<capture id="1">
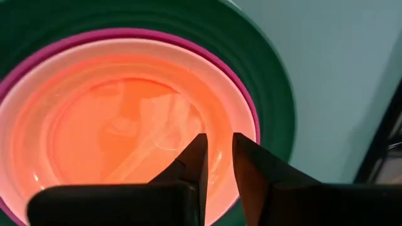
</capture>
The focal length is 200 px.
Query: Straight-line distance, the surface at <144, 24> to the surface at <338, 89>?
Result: Approximately 21.0 centimeters
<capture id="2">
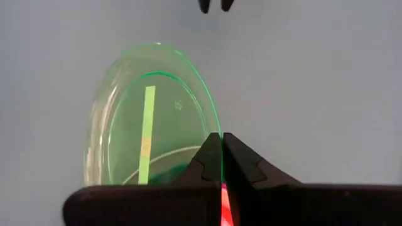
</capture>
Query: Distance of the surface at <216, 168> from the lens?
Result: Approximately 6.8 centimeters
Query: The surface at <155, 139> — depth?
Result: Approximately 25.8 centimeters
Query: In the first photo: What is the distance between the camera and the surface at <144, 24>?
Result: Approximately 13.3 centimeters
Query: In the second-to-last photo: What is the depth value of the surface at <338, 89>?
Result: Approximately 22.1 centimeters
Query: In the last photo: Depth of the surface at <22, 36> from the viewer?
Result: Approximately 25.1 centimeters
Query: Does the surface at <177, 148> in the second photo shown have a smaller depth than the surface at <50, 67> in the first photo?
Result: No
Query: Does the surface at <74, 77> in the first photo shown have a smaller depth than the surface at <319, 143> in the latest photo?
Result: Yes
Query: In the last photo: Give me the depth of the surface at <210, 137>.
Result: Approximately 10.0 centimeters
